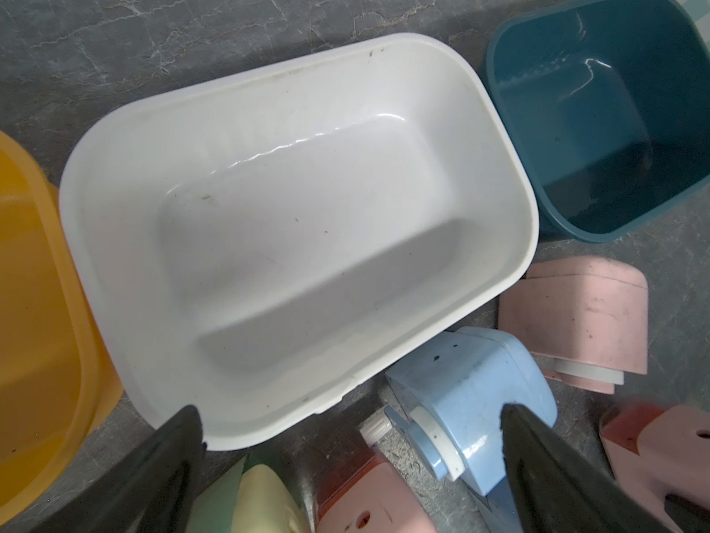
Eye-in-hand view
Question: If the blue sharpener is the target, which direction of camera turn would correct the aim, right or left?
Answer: Right.

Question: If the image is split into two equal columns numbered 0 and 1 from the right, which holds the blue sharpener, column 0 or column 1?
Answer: Column 0.

